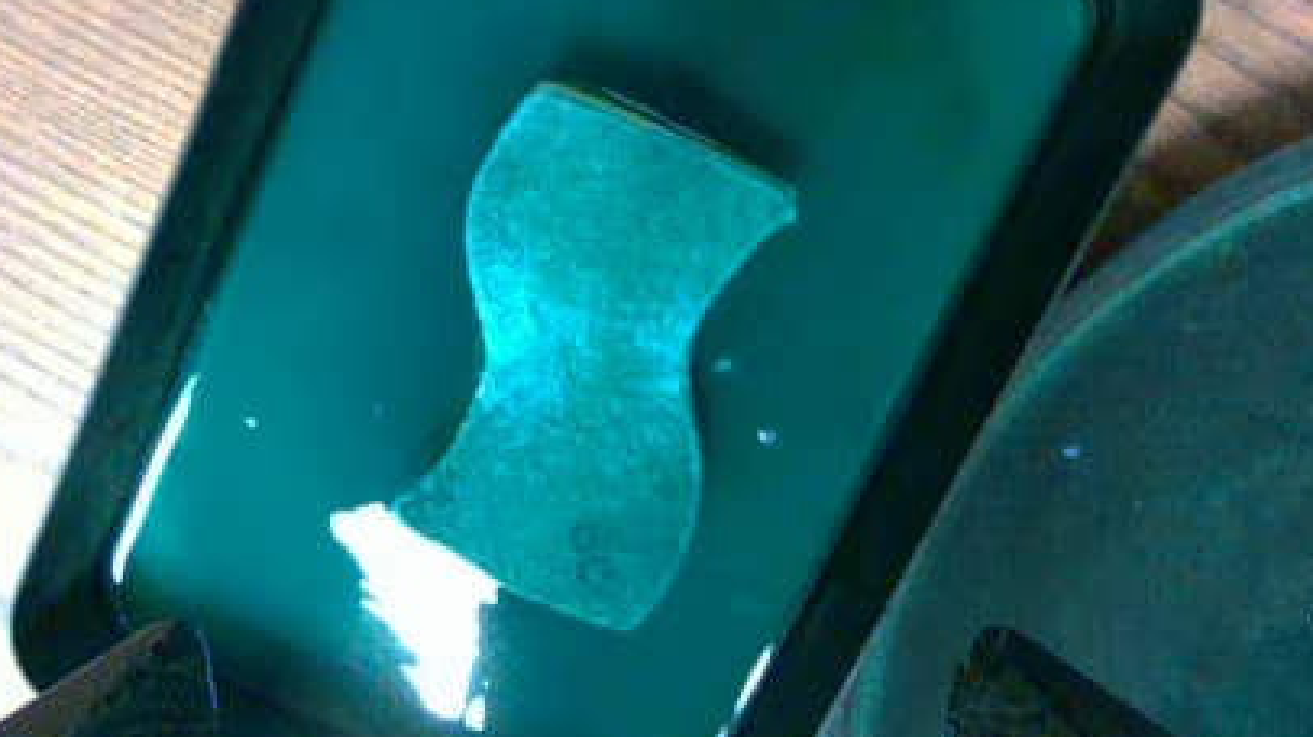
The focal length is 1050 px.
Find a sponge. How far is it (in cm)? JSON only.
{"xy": [593, 357], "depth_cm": 24.7}
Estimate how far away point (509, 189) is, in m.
0.24
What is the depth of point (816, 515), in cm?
27.8
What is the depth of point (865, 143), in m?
0.26
